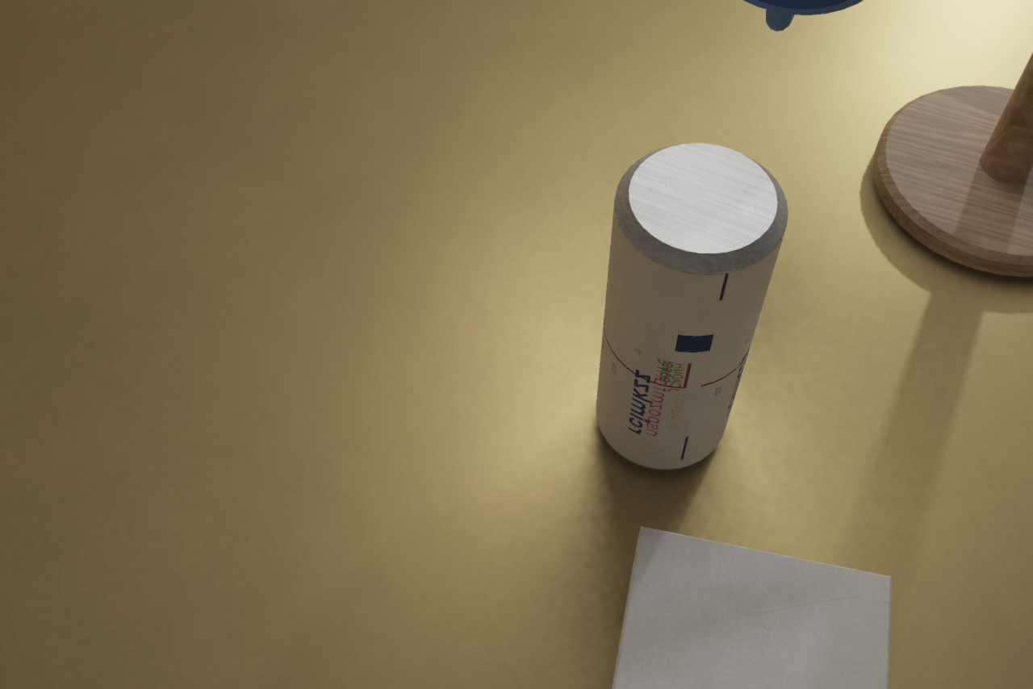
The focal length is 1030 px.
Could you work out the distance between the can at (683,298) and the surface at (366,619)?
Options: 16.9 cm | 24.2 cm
16.9 cm
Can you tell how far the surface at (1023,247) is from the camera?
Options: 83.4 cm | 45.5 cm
45.5 cm
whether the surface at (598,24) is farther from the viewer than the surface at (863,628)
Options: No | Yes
Yes
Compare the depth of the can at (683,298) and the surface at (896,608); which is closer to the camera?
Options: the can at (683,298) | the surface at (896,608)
the can at (683,298)
